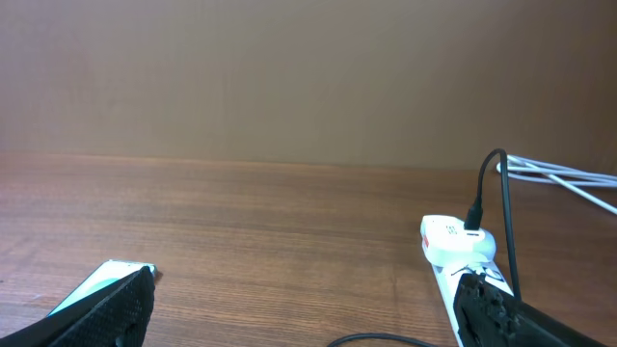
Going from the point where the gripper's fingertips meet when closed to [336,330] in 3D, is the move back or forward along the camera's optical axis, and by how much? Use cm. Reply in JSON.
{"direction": "forward", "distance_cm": 19.9}

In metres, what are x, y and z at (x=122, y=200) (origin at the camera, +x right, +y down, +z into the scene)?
(-0.300, 0.047, 0.510)

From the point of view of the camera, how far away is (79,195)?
527mm

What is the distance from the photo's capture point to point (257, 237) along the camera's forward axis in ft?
1.384

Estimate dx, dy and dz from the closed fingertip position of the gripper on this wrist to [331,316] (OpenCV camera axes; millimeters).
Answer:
(25, 107, 212)

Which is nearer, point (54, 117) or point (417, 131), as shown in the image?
point (417, 131)

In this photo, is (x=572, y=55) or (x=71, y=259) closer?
(x=71, y=259)

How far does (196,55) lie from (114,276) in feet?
1.333

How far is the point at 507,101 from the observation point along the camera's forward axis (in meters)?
0.563

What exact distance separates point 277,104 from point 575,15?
511 mm

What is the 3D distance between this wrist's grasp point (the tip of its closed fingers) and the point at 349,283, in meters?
0.272

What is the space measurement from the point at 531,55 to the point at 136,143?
2.538ft

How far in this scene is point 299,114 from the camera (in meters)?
0.608

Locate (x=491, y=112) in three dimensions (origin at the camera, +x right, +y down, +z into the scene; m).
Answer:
(0.343, -0.111, 0.573)

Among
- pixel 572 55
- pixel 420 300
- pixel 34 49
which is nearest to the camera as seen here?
pixel 420 300

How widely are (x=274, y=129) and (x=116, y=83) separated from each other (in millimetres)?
326

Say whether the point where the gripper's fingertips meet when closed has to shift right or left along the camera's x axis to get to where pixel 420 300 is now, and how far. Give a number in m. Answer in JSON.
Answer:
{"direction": "right", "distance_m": 0.121}

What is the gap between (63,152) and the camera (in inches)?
27.46

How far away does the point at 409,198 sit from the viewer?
52.2 centimetres

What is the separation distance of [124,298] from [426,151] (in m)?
0.614

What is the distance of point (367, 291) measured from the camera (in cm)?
33.7

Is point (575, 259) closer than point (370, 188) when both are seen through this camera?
Yes

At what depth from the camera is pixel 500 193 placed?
21.07 inches

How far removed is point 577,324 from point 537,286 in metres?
0.047

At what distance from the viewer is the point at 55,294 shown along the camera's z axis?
0.330m

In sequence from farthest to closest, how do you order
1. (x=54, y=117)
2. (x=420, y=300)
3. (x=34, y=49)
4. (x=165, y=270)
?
(x=54, y=117)
(x=34, y=49)
(x=165, y=270)
(x=420, y=300)

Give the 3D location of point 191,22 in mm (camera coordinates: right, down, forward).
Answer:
(-203, -267, 554)
